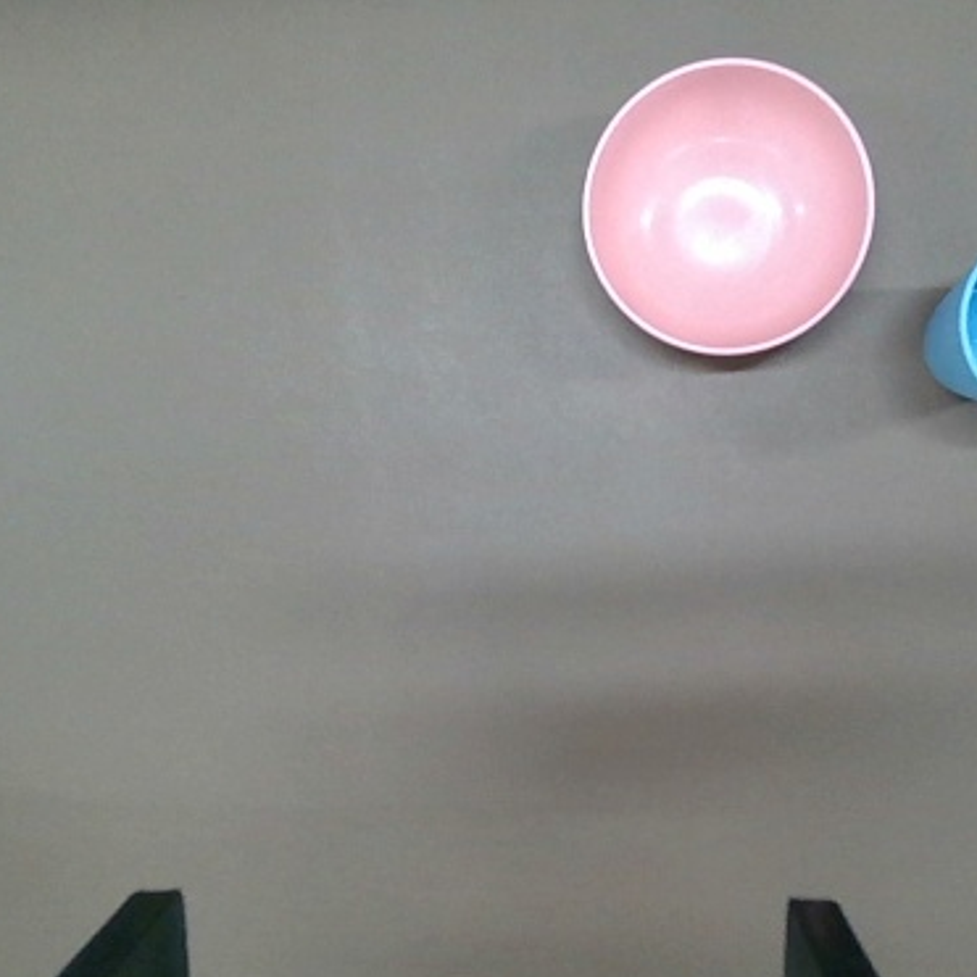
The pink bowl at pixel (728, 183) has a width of 13.6 centimeters.
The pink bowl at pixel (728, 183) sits 51.3 centimeters from the camera.
